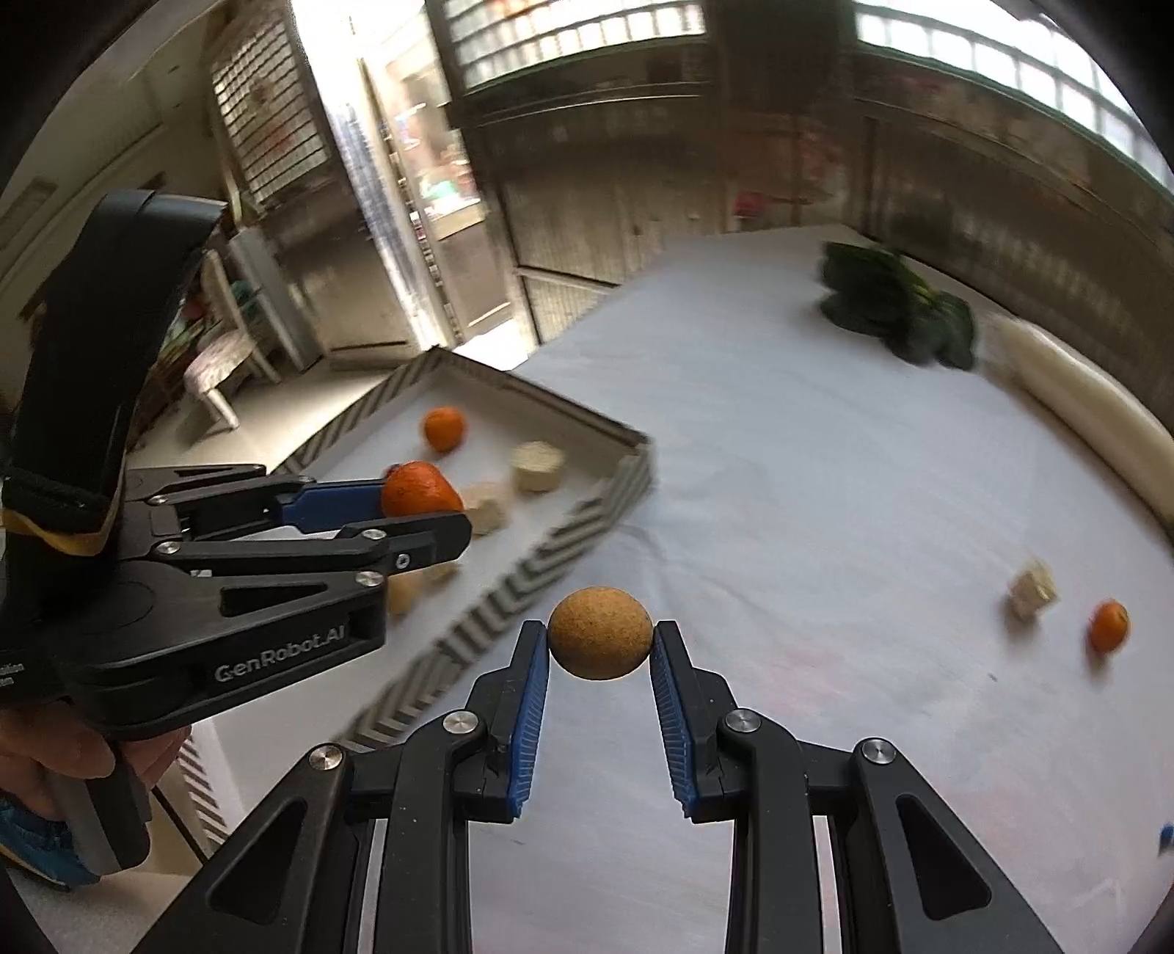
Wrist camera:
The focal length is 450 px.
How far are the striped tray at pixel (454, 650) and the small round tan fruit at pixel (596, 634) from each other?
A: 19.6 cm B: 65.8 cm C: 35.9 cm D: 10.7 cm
D

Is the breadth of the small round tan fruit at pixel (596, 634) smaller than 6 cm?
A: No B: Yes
B

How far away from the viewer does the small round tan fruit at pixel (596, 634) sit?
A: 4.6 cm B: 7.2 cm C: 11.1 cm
C

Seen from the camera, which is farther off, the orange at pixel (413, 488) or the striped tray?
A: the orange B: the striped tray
B

